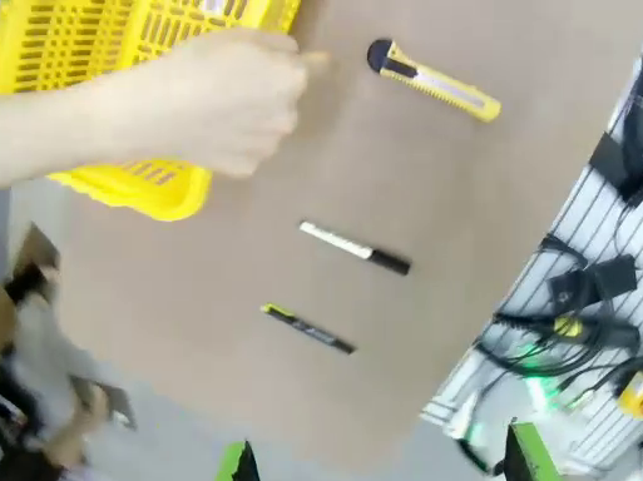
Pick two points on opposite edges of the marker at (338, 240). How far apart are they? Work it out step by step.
True size ≈ 13.4 cm
Edge pixels: (300, 225), (408, 269)
Apparent size = √((408 − 300)² + (269 − 225)²) = 117 px
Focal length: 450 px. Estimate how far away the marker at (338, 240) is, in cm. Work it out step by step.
Depth = focal length × true size ÷ apparent size = 450 × 13.4 ÷ 117 = 51.5 cm
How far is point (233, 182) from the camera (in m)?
0.504
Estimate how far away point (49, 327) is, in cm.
191.4
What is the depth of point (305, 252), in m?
0.535
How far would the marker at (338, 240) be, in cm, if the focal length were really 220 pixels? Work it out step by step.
Depth = focal length × true size ÷ apparent size = 220 × 13.4 ÷ 117 = 25.2 cm
